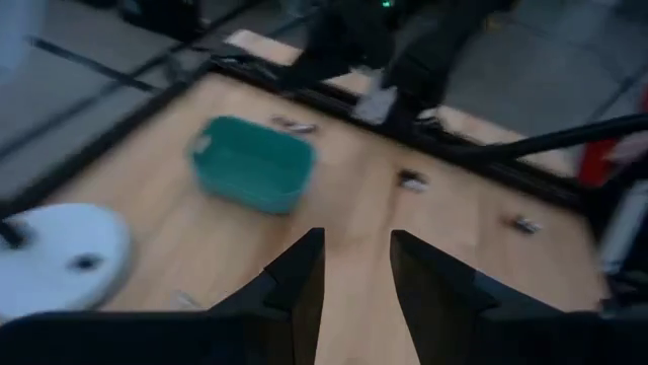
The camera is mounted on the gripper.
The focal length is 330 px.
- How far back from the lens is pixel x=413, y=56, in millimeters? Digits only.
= 484
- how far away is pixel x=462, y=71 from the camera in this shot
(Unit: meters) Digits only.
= 2.763
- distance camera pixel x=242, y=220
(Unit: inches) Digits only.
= 16.5
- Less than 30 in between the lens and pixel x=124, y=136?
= Yes
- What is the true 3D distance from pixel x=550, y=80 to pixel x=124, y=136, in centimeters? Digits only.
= 363.4
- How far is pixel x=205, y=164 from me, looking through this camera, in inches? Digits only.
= 17.4
